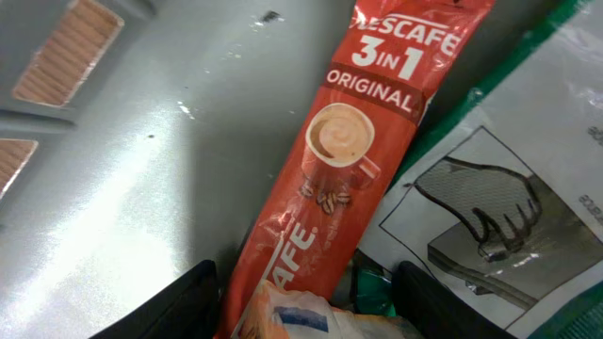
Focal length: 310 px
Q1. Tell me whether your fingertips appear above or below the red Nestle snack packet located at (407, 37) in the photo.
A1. below

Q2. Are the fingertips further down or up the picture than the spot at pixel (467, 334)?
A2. up

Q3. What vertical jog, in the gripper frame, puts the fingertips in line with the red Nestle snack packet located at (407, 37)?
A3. up 6.9 centimetres

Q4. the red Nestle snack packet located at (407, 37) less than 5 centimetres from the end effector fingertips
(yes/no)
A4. no

